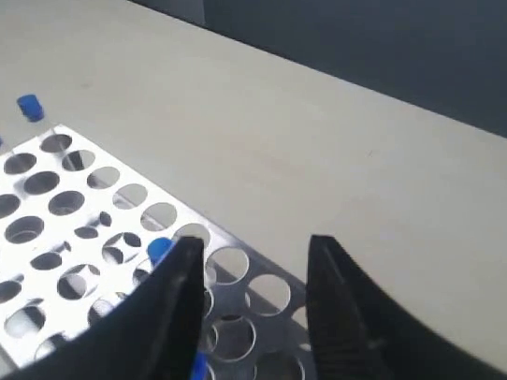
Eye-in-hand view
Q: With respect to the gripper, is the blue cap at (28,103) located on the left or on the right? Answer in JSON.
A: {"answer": "left"}
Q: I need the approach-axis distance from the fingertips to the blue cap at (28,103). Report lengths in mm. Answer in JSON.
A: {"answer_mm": 183}
